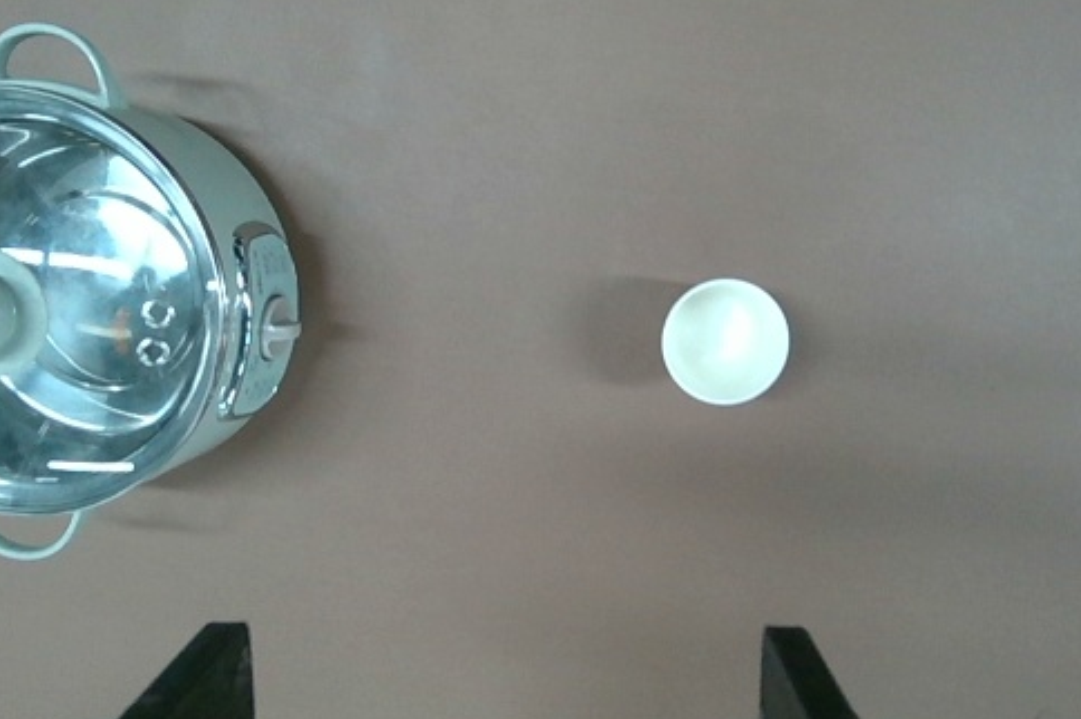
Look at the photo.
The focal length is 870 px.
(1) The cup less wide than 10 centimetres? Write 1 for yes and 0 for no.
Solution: 1
